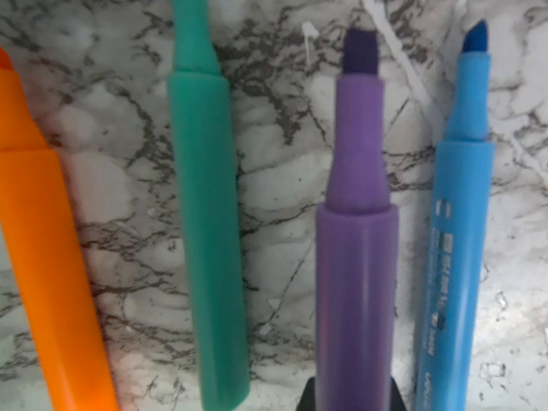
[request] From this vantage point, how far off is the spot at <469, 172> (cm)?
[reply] 6.9cm
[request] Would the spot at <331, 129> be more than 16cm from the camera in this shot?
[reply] no
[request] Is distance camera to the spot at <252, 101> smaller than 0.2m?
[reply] yes
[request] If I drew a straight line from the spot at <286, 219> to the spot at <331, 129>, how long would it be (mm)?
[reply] 29mm
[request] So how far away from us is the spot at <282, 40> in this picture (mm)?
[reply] 87mm
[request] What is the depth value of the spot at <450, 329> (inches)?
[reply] 3.1in
